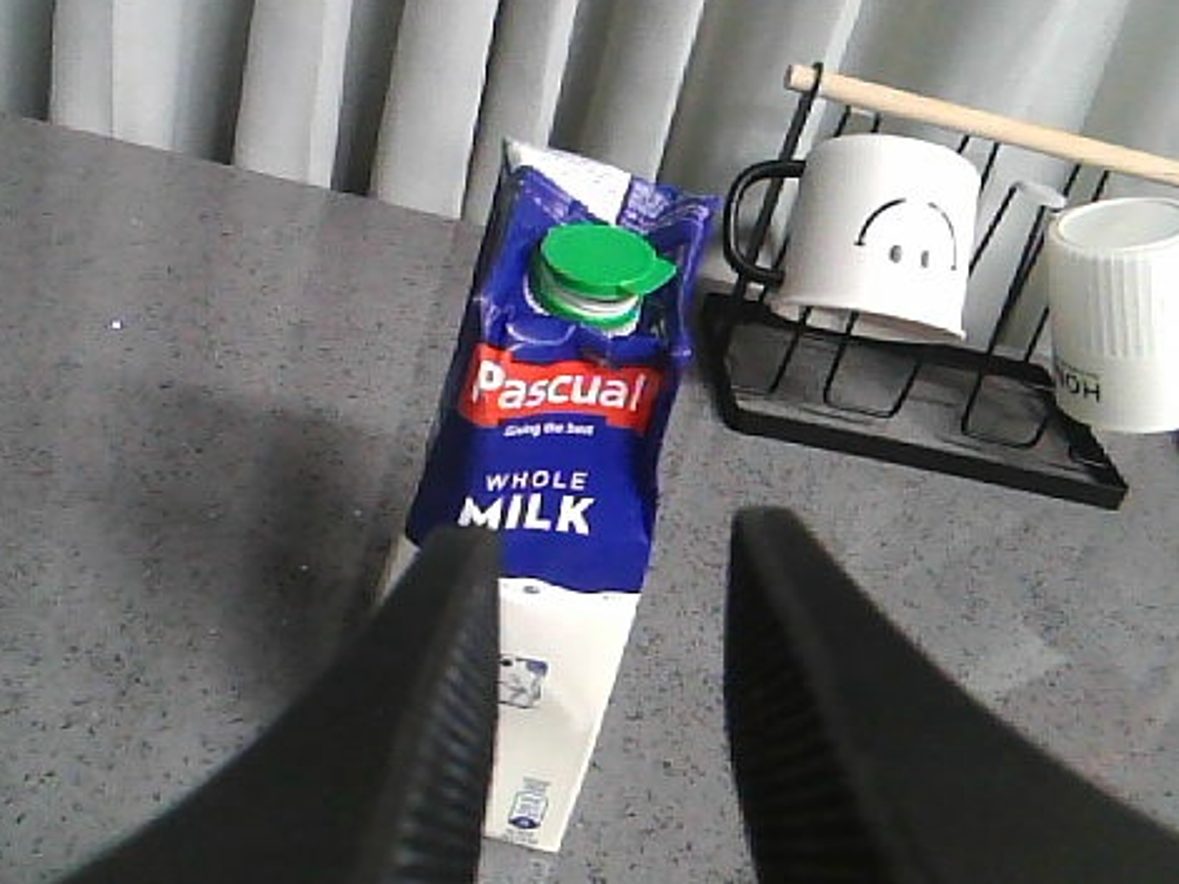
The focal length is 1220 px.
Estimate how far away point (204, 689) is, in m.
0.404
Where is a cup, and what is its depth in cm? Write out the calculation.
Location: (1135, 326)
Opposite edges: (1125, 198), (1142, 430)
Size in the image = √((1142 - 1125)² + (430 - 198)²) = 233 px
Actual size ≈ 11.8 cm
Depth = focal length · actual size / size in the image = 1220 · 11.8 / 233 = 61.8 cm
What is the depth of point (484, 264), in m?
0.330
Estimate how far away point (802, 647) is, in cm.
8.6
